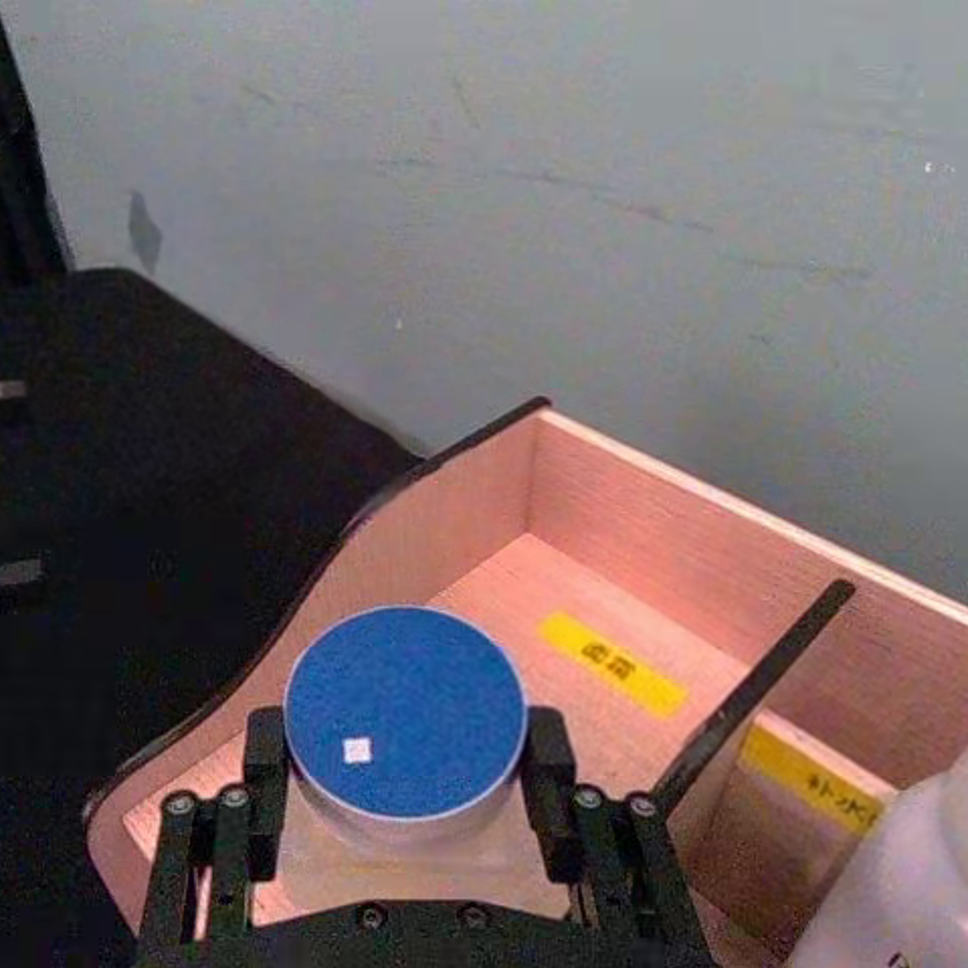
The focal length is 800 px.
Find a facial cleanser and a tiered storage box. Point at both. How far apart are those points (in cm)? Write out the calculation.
Facial cleanser: pixel (405, 708), depth ~ 14.8 cm
Tiered storage box: pixel (637, 508), depth ~ 25.6 cm
Difference in the image plane ~ 8.7 cm
Depth difference = 25.6 - 14.8 = 10.8 cm
Distance = sqrt(difference in the image plane**2 + depth difference**2) = sqrt(8.7**2 + 10.8**2) = 13.9 cm
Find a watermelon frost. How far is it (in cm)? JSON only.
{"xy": [940, 872], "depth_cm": 11.9}
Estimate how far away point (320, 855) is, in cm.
14.7
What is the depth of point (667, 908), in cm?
11.6
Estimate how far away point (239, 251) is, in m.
0.584
